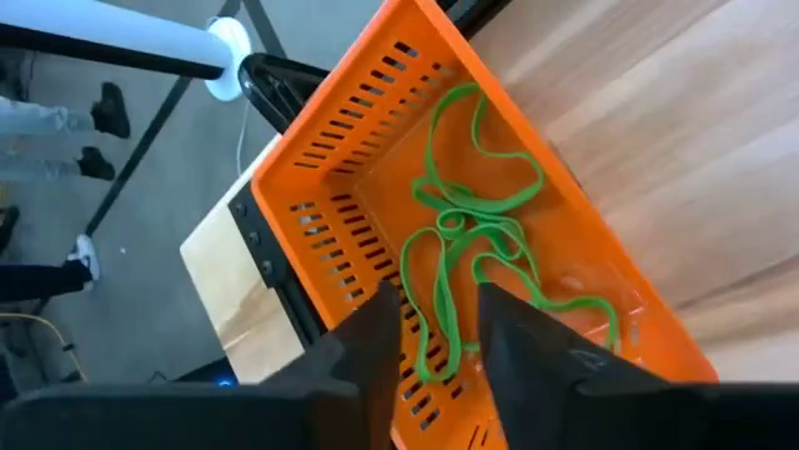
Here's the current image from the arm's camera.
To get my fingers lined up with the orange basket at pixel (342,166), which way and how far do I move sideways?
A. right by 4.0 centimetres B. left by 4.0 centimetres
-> B
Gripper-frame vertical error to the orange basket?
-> up by 1.6 centimetres
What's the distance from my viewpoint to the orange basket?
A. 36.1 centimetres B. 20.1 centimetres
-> B
